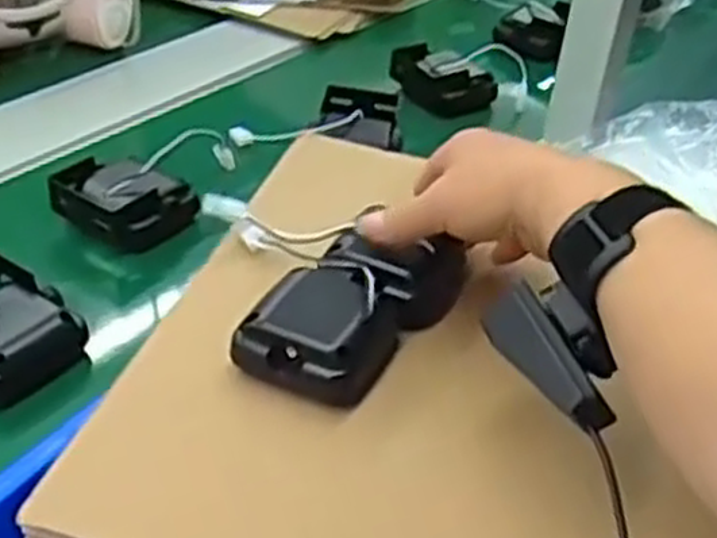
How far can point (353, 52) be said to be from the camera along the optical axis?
98.8 cm

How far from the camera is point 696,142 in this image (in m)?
0.805

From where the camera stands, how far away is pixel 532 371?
1.390 ft

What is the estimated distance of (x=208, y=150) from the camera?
739mm

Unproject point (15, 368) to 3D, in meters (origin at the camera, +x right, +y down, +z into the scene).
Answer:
(-0.184, 0.053, 0.538)

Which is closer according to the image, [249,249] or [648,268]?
[648,268]

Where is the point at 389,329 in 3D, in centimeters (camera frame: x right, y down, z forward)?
(1.6, 3.0, 50.2)

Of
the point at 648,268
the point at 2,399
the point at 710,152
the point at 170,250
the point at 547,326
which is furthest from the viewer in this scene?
the point at 710,152

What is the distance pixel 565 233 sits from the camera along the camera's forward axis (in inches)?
16.47

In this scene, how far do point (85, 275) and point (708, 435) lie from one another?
1.526 ft

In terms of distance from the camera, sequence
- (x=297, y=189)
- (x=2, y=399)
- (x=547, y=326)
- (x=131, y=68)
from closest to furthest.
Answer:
(x=547, y=326)
(x=2, y=399)
(x=297, y=189)
(x=131, y=68)

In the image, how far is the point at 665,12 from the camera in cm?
107.5

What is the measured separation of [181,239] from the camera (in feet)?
2.246

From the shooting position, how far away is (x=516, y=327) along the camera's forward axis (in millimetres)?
431

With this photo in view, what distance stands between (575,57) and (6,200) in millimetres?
528

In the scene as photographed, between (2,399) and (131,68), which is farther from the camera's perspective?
(131,68)

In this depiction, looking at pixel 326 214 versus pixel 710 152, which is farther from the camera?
pixel 710 152

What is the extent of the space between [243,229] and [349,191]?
0.067 m

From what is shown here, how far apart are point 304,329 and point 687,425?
7.43 inches

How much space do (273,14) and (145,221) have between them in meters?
0.372

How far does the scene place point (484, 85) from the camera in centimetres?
86.4

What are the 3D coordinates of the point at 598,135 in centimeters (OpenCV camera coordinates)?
(19.2, -10.6, 79.6)

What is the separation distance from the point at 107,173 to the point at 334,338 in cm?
27.3
